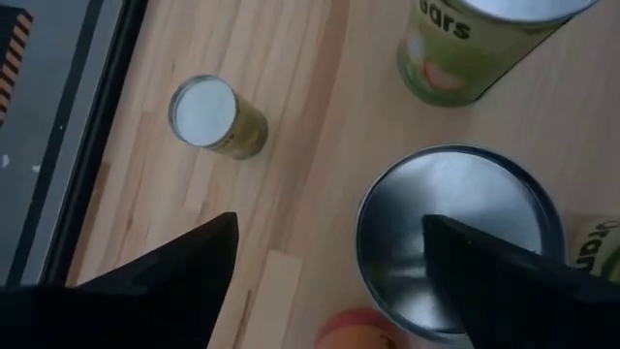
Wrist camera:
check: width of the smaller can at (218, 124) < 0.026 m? no
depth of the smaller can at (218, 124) approximately 28.5 cm
